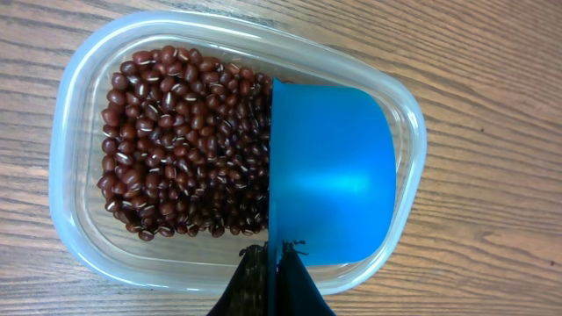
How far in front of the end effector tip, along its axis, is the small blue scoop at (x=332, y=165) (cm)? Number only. 2.2
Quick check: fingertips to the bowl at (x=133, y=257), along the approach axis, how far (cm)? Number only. 2.3
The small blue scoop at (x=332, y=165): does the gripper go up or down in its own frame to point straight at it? up
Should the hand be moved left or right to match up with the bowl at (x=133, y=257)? left
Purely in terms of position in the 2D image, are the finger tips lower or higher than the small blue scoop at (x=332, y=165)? lower
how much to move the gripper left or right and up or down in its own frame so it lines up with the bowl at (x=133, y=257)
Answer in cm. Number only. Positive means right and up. [-6.4, -2.2]
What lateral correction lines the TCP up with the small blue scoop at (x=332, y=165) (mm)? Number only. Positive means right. 20
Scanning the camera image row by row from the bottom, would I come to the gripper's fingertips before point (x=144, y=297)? no
